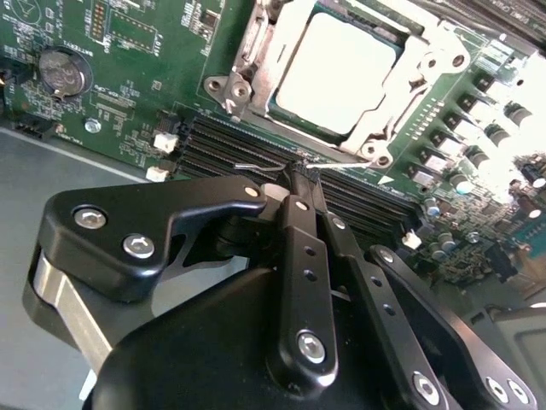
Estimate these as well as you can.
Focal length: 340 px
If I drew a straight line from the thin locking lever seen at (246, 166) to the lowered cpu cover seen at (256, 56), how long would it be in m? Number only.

0.058

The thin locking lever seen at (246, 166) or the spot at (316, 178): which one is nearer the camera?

spot at (316, 178)

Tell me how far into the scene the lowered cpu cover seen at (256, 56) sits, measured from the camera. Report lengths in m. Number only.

0.149

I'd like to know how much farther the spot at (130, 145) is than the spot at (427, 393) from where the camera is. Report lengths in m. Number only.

0.123

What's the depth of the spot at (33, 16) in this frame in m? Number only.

0.150

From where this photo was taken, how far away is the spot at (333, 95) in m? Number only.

0.155

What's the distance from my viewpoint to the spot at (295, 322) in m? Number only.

0.067

